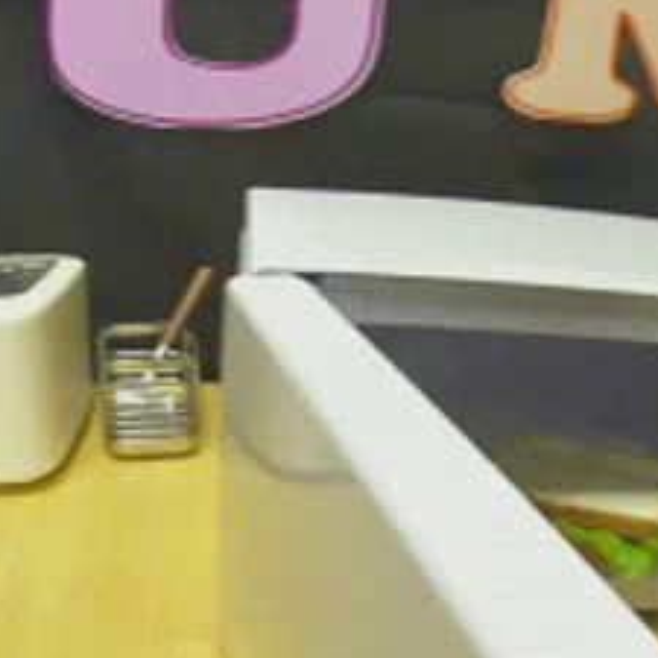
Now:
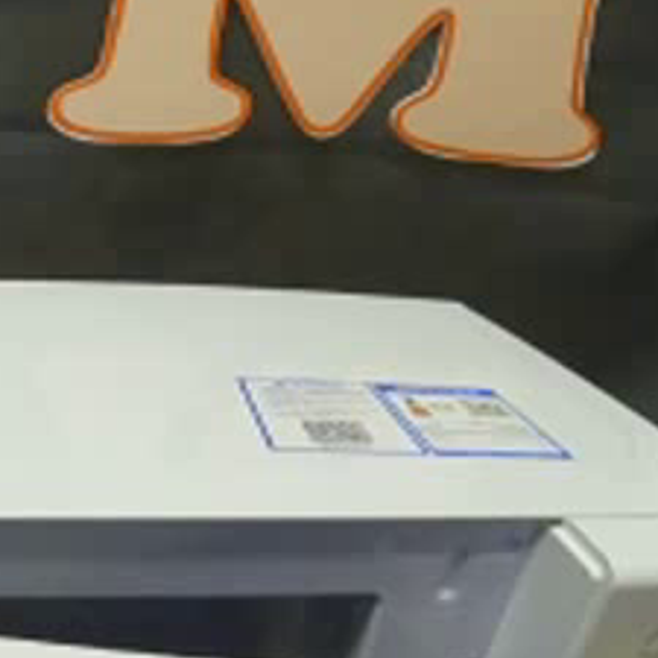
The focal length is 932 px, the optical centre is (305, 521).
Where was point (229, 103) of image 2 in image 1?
[623, 96]
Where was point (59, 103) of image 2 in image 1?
[512, 88]
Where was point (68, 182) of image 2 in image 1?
[501, 141]
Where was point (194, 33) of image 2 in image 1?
[601, 45]
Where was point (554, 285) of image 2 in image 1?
out of view
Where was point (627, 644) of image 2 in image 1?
out of view
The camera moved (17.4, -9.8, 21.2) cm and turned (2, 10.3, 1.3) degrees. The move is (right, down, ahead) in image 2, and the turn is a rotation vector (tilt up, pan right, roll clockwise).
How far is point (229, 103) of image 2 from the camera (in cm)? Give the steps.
Match in image 1: (623, 96)
Lens distortion: too large to triangulate
Depth: about 51.5 cm
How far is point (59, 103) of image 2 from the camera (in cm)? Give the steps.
Match in image 1: (512, 88)
Lens distortion: too large to triangulate
Depth: about 49.4 cm
